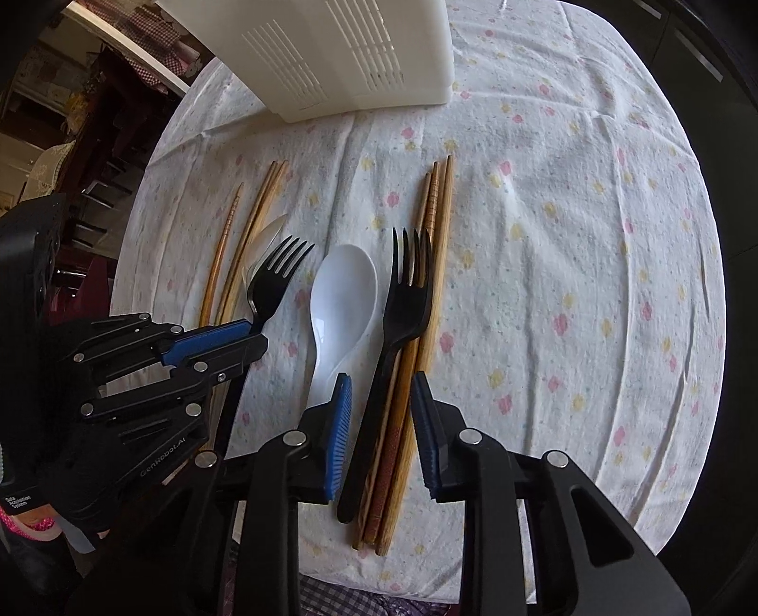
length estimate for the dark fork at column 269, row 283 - 5.3 centimeters.
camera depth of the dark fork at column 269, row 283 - 16.3 centimeters.
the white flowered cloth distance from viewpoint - 12.1 centimeters.
